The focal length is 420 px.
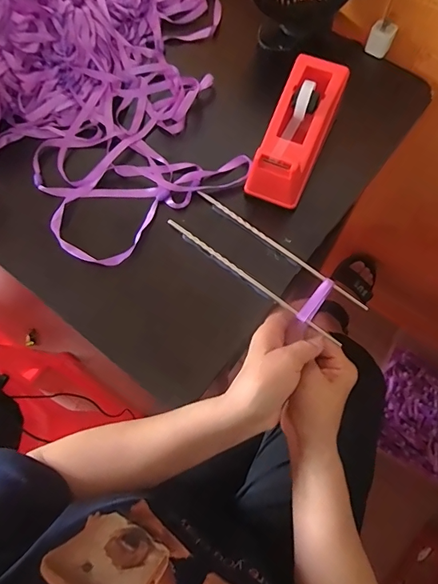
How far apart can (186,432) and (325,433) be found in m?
0.130

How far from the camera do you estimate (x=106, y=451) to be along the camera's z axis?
395 millimetres

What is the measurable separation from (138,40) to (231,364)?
0.447 meters

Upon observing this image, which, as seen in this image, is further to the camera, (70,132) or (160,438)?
(70,132)

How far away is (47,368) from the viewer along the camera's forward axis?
46.04 inches

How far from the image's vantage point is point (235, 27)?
56.1cm

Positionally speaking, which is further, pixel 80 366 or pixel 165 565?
pixel 80 366

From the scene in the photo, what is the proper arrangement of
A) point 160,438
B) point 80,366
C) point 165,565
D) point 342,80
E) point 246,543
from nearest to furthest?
point 165,565, point 160,438, point 342,80, point 246,543, point 80,366

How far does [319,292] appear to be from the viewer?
427 mm

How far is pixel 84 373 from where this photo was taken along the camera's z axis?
1173mm

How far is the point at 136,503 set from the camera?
36.4 centimetres

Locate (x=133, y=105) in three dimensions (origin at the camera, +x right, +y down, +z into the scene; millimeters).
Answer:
(-107, -234, 530)

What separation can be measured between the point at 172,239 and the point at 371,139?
0.324 metres

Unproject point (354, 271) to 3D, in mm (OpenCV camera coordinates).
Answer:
(313, -47, 975)

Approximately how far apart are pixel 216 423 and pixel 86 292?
0.194 meters

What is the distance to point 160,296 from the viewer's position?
442 millimetres

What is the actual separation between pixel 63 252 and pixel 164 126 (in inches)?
7.70

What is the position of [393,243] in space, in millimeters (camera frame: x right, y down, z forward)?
(368, -103, 892)

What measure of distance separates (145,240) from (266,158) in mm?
156

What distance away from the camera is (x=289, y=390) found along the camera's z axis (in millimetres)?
381

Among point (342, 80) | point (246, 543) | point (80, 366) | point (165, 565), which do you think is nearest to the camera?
point (165, 565)

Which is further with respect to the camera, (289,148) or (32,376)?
(32,376)

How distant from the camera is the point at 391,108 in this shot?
0.555 metres
